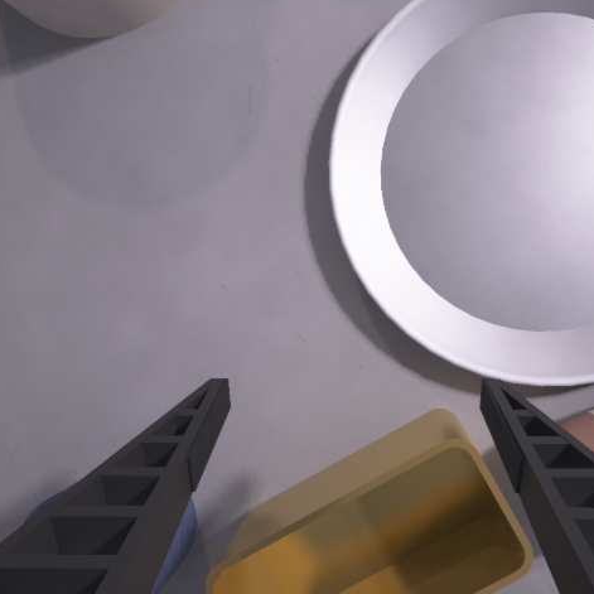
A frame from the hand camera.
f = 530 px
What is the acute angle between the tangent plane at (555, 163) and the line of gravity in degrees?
90
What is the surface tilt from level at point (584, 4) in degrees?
25
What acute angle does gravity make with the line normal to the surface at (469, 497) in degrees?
0
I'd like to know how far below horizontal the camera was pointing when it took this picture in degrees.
80
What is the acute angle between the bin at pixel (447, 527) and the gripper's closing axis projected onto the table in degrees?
29
